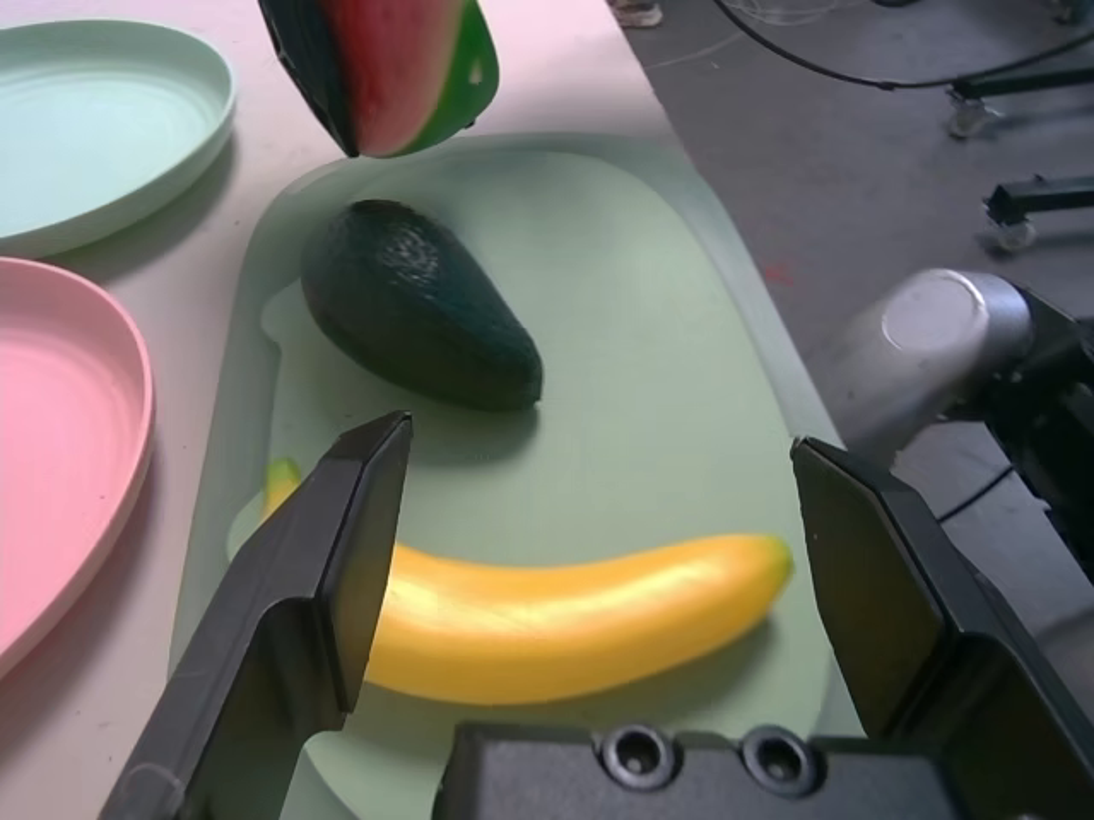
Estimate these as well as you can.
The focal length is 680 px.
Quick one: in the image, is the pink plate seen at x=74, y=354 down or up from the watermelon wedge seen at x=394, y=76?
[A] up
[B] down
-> [B]
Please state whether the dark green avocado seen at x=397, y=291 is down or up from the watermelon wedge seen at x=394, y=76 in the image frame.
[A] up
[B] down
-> [B]
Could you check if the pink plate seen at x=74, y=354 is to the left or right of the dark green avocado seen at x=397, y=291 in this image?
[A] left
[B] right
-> [A]
